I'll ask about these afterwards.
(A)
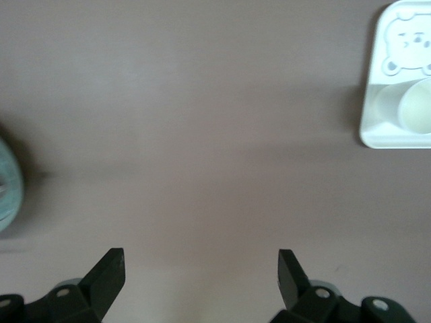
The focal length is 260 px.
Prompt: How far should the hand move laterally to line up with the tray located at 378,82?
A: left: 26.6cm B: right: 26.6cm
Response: B

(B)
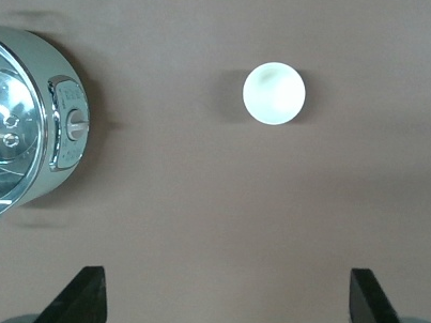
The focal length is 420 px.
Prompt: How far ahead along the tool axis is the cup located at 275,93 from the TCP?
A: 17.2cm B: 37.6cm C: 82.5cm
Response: B

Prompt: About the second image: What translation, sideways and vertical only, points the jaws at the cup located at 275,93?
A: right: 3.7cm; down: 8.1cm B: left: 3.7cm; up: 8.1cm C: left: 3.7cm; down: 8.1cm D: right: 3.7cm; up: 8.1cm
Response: D

